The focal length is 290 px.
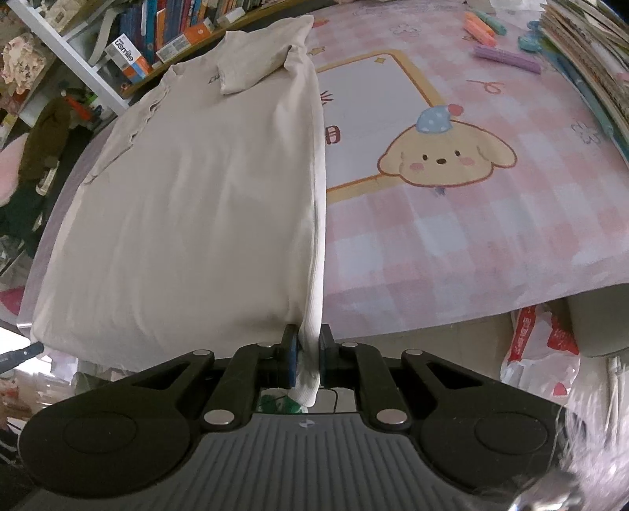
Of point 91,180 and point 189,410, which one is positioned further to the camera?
point 91,180

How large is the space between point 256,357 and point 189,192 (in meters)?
0.23

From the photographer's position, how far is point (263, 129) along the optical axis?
0.858 ft

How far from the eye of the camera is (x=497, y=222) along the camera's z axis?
14.8 cm

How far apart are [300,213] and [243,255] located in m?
0.05

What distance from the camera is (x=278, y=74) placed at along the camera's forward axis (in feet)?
1.03

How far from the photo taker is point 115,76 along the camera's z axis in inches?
22.01

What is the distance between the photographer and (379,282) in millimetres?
165

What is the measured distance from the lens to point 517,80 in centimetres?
18.2

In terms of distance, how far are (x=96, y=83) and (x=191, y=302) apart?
0.73 m

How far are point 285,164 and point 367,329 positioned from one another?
141mm

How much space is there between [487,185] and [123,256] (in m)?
0.34

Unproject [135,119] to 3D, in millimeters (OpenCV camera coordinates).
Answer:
(-344, -292, 477)

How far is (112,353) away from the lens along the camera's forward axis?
24.7 centimetres

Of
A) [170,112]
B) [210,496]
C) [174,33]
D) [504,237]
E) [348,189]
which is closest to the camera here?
[210,496]

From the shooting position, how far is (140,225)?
283 millimetres

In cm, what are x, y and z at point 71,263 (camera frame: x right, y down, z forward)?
(-34.9, 0.1, 34.1)

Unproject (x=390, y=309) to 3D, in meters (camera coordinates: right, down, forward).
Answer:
(0.052, 0.028, 0.171)

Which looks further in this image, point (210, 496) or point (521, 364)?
point (521, 364)

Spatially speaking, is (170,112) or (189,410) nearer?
(189,410)

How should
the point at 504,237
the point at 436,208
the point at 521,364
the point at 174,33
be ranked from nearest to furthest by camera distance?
the point at 504,237
the point at 436,208
the point at 174,33
the point at 521,364

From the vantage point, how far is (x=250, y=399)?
6.4 centimetres
